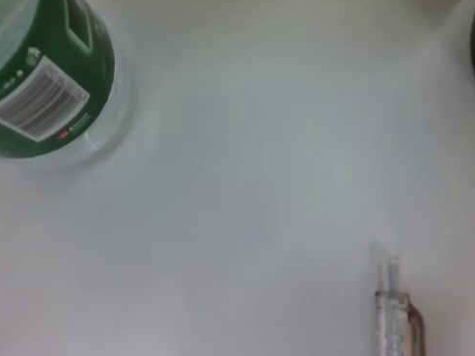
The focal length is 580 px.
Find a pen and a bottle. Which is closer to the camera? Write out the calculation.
Pen: at (396, 323), depth ≈ 18.5 cm
Bottle: at (17, 43), depth ≈ 13.8 cm
Compare the depths: 13.8 < 18.5
Closer: bottle
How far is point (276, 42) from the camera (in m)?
0.219
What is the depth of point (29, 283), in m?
0.206
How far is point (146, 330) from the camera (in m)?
0.198
